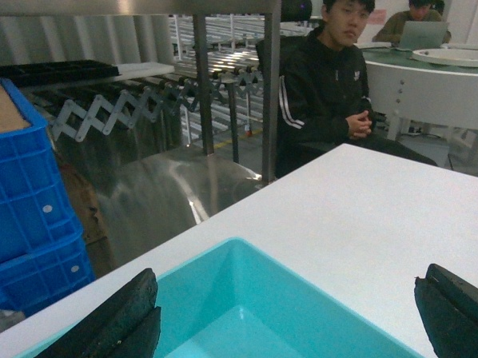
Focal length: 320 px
[INFO] the blue box at (320, 319) offset from the fingertips along pointing direction (inches): 5.1
[INFO] Up/down to aim the gripper at the blue box at (320, 319) (camera frame): down
[INFO] hand lateral shift for the blue box at (320, 319) (inches; positive means left): -1.8
